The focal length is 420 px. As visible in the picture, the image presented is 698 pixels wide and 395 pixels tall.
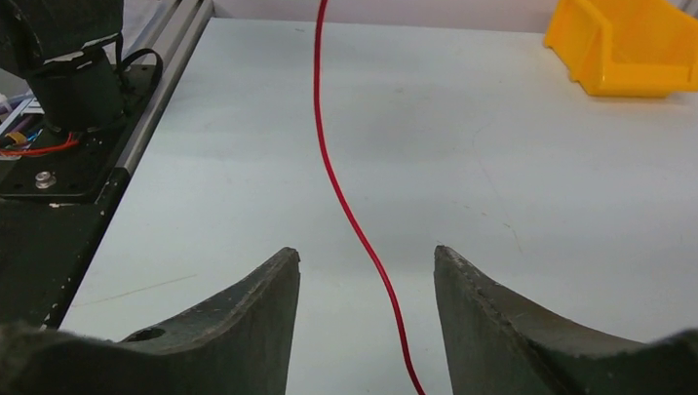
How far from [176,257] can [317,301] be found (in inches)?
4.15

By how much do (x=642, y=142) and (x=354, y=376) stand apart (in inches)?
15.08

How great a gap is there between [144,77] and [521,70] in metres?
0.43

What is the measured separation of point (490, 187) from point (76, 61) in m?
0.35

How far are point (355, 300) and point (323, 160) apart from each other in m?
0.14

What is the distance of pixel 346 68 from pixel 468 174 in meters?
0.21

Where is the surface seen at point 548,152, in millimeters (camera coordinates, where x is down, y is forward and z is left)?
(-43, 399, -194)

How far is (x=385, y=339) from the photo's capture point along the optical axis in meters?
0.26

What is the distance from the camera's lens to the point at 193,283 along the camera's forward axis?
0.933ft

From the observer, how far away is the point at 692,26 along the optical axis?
0.45 m

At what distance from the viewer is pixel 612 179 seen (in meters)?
0.38

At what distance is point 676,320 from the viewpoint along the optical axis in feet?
0.90

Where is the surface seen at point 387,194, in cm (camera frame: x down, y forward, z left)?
(-0.2, 35.0, -3.2)

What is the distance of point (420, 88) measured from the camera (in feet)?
1.54

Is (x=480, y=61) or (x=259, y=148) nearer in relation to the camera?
(x=259, y=148)

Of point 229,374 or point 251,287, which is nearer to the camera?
point 229,374

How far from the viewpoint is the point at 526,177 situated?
0.37 m

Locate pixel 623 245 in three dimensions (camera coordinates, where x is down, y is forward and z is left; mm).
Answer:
(38, 320, -217)

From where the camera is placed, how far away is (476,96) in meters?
0.47

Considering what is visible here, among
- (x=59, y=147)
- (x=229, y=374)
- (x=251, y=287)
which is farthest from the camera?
(x=59, y=147)

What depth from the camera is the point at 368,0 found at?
0.62m

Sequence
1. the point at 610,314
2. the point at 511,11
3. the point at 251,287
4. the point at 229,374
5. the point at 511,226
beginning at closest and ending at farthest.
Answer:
1. the point at 229,374
2. the point at 251,287
3. the point at 610,314
4. the point at 511,226
5. the point at 511,11

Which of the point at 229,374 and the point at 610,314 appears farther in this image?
the point at 610,314
